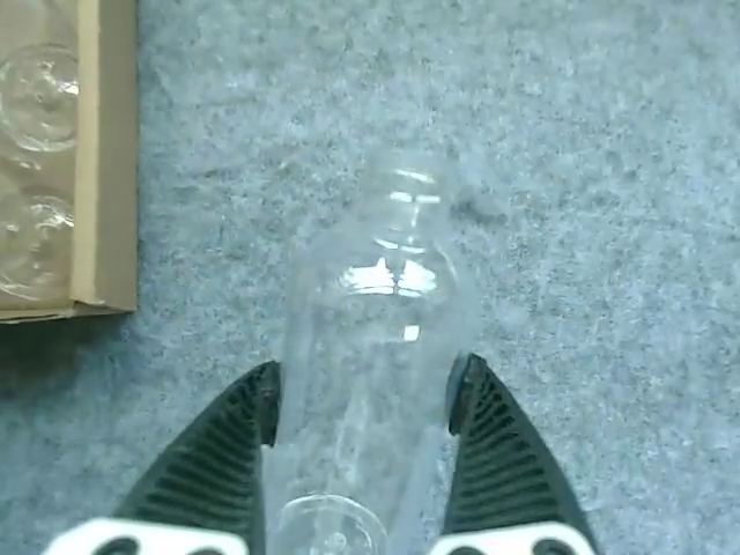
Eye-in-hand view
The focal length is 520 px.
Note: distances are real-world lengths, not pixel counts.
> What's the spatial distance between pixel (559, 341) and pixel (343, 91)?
Pixel (559, 341) and pixel (343, 91) are 0.121 meters apart.
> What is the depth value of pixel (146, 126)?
Seen from the camera, pixel (146, 126) lies at a depth of 0.179 meters.
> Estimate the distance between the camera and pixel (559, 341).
Relative to the camera, pixel (559, 341) sits at a depth of 0.193 meters.
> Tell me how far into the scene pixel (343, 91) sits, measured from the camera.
From where the picture was taken, pixel (343, 91) is about 0.191 meters away.
